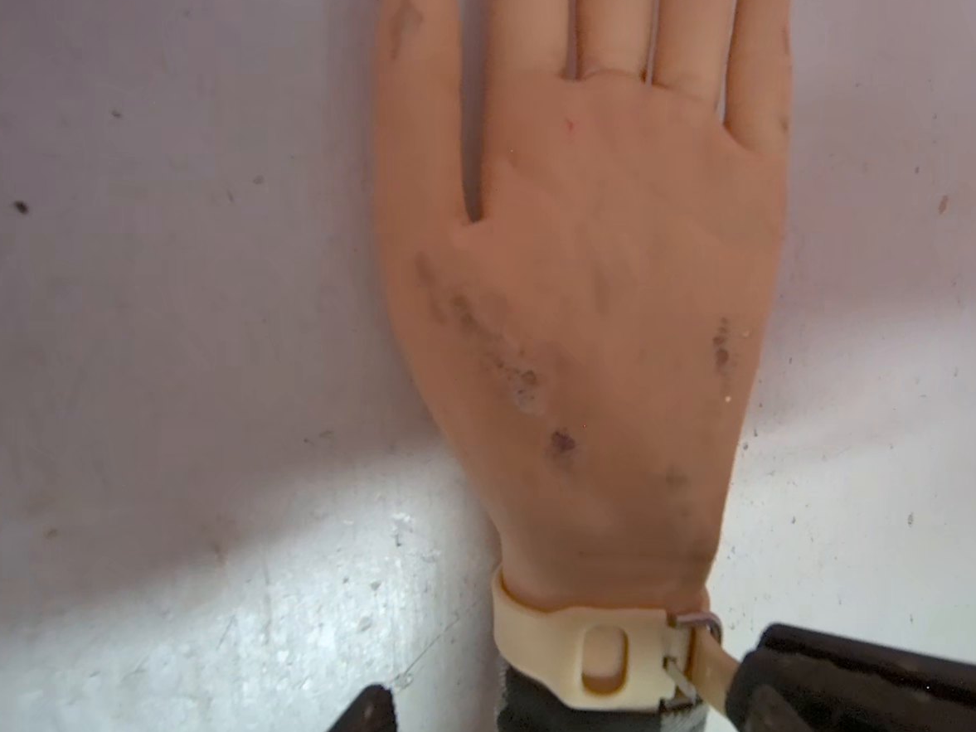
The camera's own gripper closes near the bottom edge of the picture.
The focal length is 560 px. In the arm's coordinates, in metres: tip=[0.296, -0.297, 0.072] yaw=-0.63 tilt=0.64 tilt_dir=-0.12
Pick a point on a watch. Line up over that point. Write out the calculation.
Watch: pixel (591, 661)
Going straight down, the gripper lands at: (439, 584)
Gap right in the picture ≈ 0.022 m
Gap up in the picture ≈ -0.008 m
Picture right, in the arm's axes = (cos(yaw), sin(yaw)) = (cos(-0.63), sin(-0.63)) = (0.808, -0.589)
Picture up, in the arm's axes = (-sin(yaw), cos(yaw)) = (0.589, 0.808)
Move = gap right × picture right + gap up × picture up = 0.022 × (0.808, -0.589) + (-0.008) × (0.589, 0.808) = (0.013, -0.019) m
Goal = tip + move = (0.296, -0.297) + (0.013, -0.019) = (0.309, -0.316) m
Length of the move = √(0.013² + (-0.019)²) = 0.023 m
Lined up already (within 0.02 m)? 0.023 ≥ 0.02, so no
